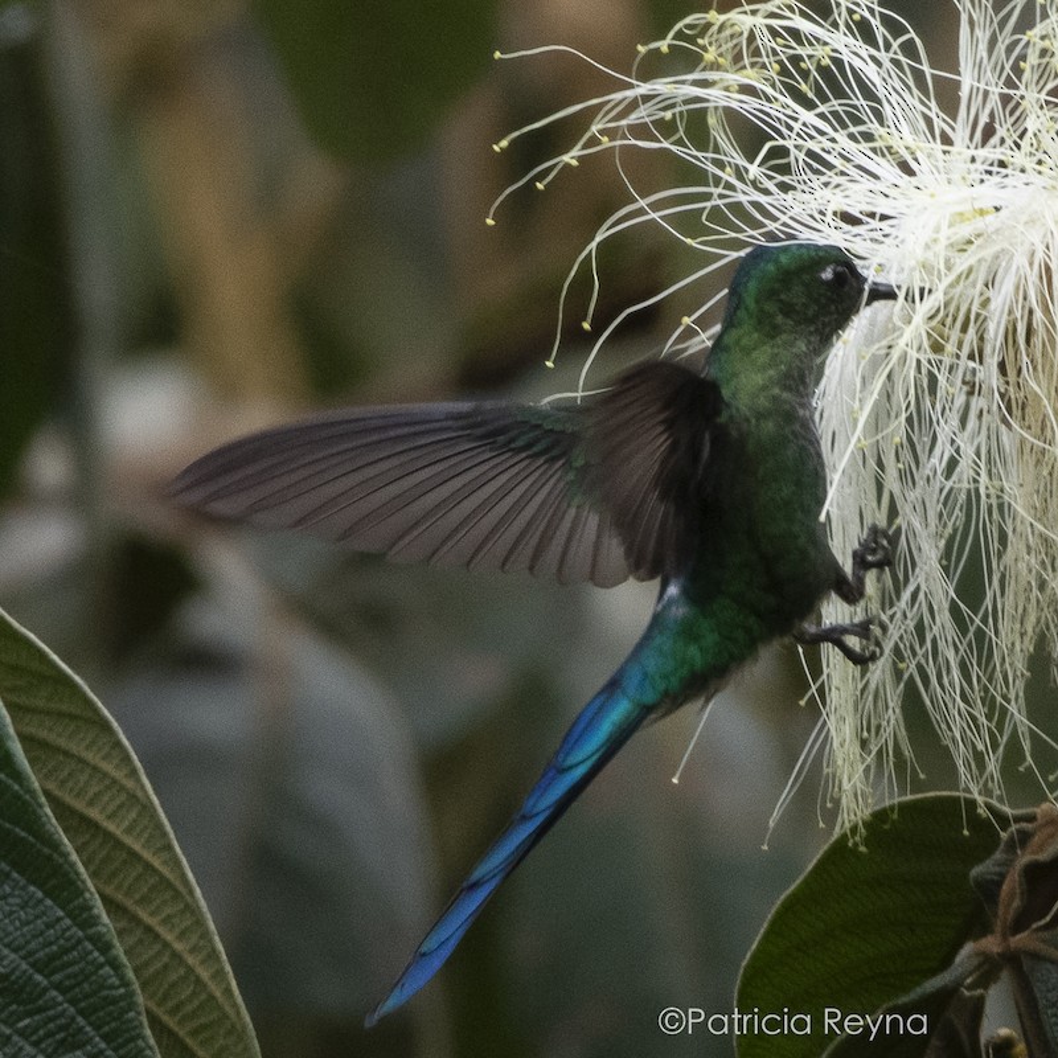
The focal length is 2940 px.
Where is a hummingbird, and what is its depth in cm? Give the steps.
Pixel: (603, 516)
Edge pixels: (184, 503), (895, 294)
Span in the image = √((895 - 184)² + (503 - 294)²) = 741 px
Real span ≈ 9.8 cm
Distance from the camera = focal length · real span / span in the image = 2940 · 9.8 / 741 = 38.9 cm
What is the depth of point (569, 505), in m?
0.397
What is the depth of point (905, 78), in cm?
40.3
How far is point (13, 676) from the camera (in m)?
0.323
